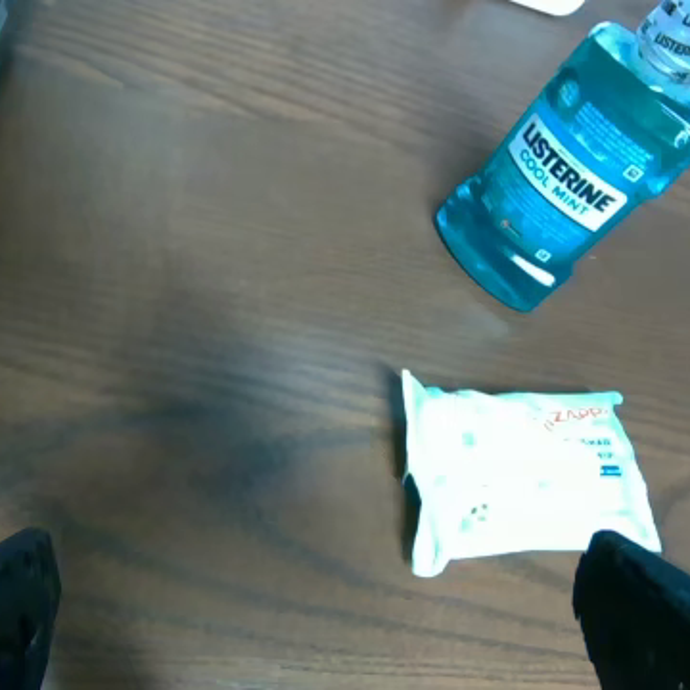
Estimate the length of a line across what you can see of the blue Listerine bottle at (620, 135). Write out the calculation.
True size ≈ 6.6 cm
Edge pixels: (552, 77), (673, 180)
Size in pixels = √((673 − 552)² + (180 − 77)²) = 159 px
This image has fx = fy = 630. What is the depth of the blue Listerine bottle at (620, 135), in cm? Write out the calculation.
Distance = focal length × true size / size in pixels = 630 × 6.6 / 159 = 26.2 cm
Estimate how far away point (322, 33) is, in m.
0.409
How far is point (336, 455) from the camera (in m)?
0.277
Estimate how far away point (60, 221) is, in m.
0.292
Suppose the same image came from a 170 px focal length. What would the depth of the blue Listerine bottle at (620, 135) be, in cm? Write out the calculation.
Distance = focal length × true size / size in pixels = 170 × 6.6 / 159 = 7.1 cm
